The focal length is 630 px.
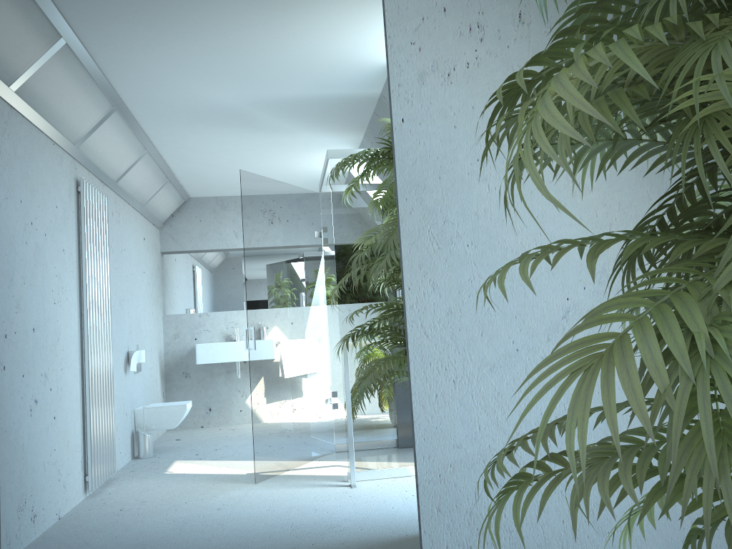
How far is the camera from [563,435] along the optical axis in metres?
1.82

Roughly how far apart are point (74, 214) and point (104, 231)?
0.30ft

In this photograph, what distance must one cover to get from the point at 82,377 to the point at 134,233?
0.41m

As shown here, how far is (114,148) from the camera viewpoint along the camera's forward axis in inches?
68.9

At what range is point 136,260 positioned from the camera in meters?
1.73

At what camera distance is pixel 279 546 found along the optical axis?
5.61ft

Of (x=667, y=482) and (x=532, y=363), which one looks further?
(x=532, y=363)

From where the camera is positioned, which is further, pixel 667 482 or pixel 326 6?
pixel 326 6

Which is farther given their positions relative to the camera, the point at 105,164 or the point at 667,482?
the point at 105,164

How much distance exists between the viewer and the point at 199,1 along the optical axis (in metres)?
1.82

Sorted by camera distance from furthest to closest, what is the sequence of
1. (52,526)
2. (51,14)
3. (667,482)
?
1. (51,14)
2. (52,526)
3. (667,482)

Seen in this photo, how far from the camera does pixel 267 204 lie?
179 cm

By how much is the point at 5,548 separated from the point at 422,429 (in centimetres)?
112

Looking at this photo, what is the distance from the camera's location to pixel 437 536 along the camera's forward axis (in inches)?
68.9

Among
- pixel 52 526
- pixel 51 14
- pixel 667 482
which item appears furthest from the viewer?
pixel 51 14

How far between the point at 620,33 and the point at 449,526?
136 cm

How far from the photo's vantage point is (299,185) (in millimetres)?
1806

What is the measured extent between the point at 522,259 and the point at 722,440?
378 millimetres

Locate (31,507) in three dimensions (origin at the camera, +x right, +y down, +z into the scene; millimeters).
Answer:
(-865, 602, 1641)

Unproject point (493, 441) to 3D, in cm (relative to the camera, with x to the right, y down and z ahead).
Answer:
(36, 47, 179)

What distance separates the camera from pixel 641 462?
69cm

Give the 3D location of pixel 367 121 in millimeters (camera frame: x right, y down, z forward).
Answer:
(5, -447, 1849)

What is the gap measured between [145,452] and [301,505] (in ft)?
1.45
